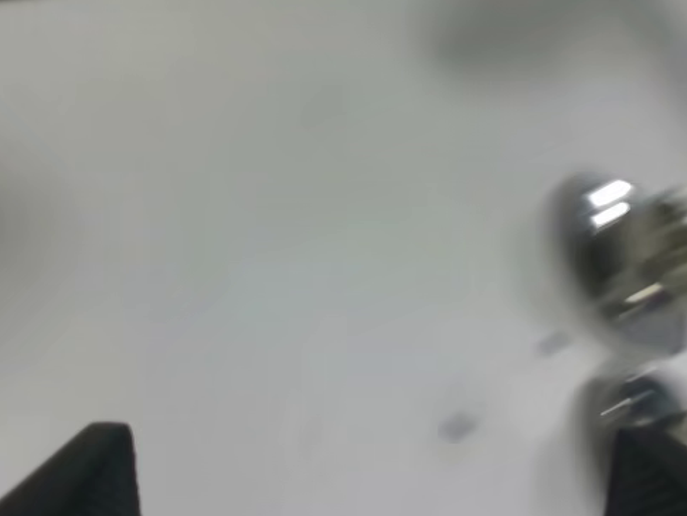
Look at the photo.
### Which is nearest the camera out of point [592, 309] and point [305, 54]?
point [305, 54]

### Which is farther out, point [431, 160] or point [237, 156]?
point [431, 160]

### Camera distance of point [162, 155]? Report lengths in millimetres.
287 mm

